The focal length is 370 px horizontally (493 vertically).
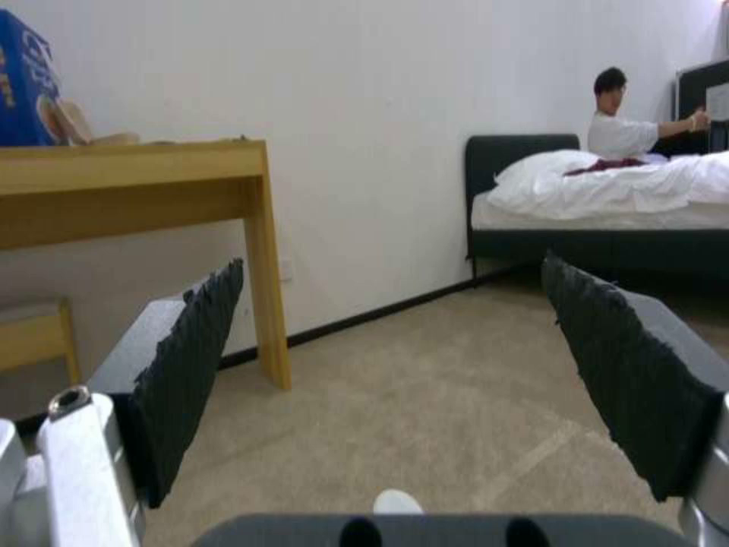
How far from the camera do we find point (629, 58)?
12.347 feet

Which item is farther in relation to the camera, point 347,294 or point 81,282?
point 347,294

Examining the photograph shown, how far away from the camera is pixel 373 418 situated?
50.45 inches

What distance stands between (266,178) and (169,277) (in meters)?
0.661

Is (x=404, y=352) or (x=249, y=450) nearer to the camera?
(x=249, y=450)

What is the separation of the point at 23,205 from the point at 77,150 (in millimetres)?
405

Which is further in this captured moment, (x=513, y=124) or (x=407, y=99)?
(x=513, y=124)

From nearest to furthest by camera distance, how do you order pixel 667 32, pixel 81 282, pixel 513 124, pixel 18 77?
pixel 18 77, pixel 81 282, pixel 513 124, pixel 667 32

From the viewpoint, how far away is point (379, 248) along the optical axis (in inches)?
90.70

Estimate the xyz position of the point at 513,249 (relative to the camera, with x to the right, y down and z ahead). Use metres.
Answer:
(0.973, -0.122, 2.434)

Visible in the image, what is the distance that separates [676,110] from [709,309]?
3795mm

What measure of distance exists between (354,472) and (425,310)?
1454 millimetres

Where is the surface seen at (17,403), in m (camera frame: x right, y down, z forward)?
(-1.383, 0.386, 1.443)

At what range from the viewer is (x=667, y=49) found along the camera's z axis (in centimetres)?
419.6

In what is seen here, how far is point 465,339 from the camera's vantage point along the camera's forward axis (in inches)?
72.26

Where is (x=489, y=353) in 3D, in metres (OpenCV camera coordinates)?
(0.557, 0.271, 1.669)

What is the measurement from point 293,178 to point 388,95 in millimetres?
749

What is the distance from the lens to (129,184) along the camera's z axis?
1.269 metres

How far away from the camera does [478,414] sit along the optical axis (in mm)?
1225

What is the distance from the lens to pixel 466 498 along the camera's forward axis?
898 mm

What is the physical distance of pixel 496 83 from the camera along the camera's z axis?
2.774 m

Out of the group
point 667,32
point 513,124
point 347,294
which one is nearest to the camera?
point 347,294

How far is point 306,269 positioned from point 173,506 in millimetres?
1199
